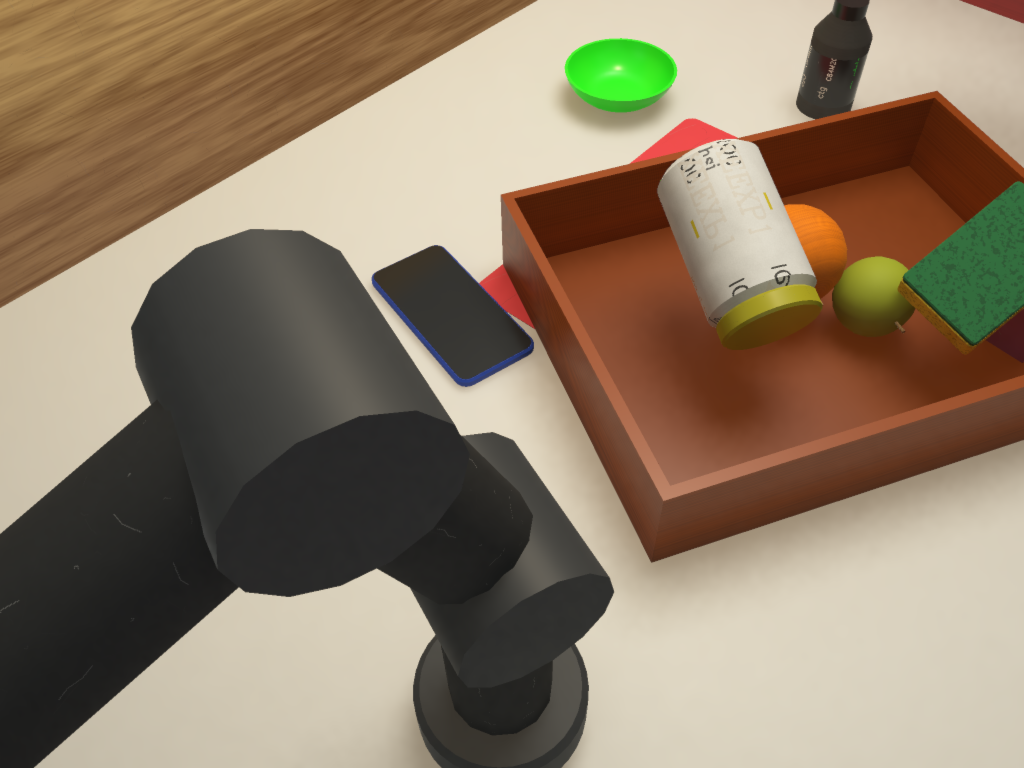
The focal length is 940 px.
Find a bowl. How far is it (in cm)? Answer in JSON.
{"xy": [620, 74], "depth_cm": 96.4}
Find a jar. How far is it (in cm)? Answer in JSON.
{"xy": [739, 244], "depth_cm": 62.0}
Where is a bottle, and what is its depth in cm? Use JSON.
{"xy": [835, 60], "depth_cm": 86.8}
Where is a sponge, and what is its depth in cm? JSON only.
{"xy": [973, 274], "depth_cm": 64.8}
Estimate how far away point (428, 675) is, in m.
0.533
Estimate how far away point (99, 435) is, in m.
0.689
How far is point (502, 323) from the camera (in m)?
0.742
